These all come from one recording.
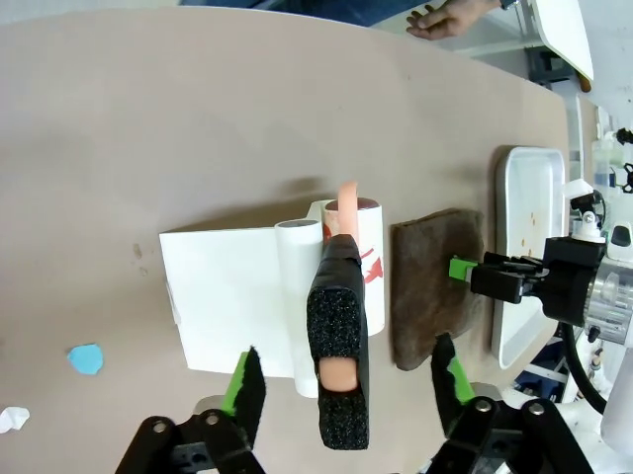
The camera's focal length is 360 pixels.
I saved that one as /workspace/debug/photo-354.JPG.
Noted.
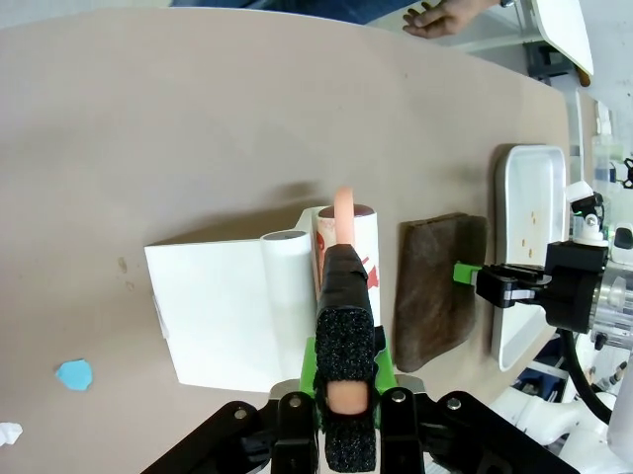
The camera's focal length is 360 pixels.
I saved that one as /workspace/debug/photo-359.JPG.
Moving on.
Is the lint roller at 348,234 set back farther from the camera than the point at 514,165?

No.

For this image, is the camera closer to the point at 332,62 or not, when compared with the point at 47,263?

No.

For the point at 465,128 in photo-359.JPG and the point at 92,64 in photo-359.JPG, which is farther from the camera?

That would be the point at 465,128 in photo-359.JPG.

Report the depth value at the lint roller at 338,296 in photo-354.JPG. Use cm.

Around 13 centimeters.

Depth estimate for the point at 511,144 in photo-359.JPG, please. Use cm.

About 47 centimeters.

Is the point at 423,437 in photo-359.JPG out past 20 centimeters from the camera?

No.

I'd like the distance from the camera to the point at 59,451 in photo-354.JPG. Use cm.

The depth is 19 centimeters.

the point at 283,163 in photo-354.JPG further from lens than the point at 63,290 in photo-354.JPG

Yes.

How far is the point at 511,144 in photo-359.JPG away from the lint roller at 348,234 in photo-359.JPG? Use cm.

Just about 43 centimeters.

